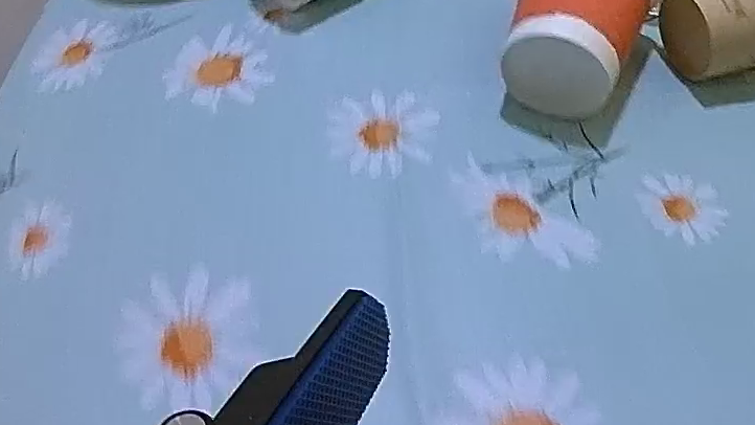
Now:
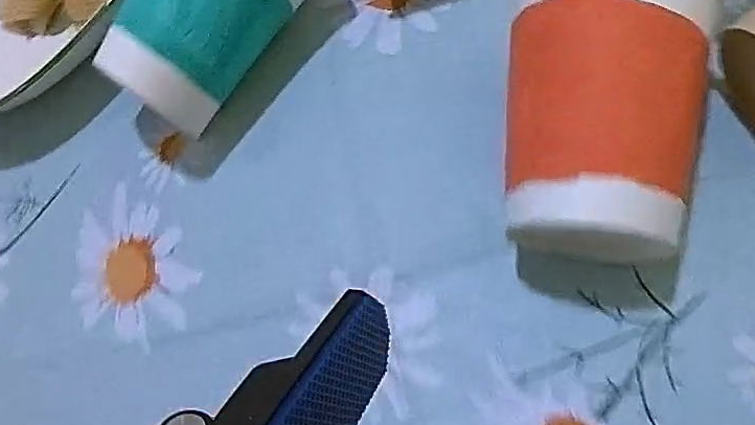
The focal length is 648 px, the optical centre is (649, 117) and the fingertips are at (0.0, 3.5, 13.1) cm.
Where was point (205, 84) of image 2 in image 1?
out of view
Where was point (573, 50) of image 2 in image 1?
out of view
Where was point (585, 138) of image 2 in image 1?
out of view
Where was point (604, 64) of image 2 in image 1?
out of view
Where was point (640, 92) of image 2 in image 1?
out of view
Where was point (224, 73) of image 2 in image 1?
out of view
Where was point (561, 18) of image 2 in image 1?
out of view
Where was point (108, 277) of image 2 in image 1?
[198, 72]
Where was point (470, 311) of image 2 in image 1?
[461, 125]
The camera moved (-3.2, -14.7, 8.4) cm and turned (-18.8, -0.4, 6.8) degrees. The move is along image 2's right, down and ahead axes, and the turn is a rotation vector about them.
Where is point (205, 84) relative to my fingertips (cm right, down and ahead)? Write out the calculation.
In image 1: out of view, so can't triangulate
Depth ≈ 19.0 cm
Right of the camera ≈ -15.7 cm
Down from the camera ≈ -1.2 cm
Offset = (right, down, depth) - fingertips = (-15.7, -1.2, 19.0) - (0.0, 3.5, 13.1) = (-15.7, -4.7, 5.9) cm
Would the fingertips close on that exact spot? no
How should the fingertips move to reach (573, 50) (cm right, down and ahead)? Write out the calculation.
In image 1: out of view, so can't triangulate
Depth ≈ 18.8 cm
Right of the camera = (x - centre x) * depth / focal length = (573 - 649) * 18.8 / 648 = -2.2 cm
Down from the camera = (y - centre y) * depth / focal length = (50 - 117) * 18.8 / 648 = -1.9 cm
Offset = (right, down, depth) - fingertips = (-2.2, -1.9, 18.8) - (0.0, 3.5, 13.1) = (-2.2, -5.4, 5.7) cm
Would the fingertips close on that exact spot? no
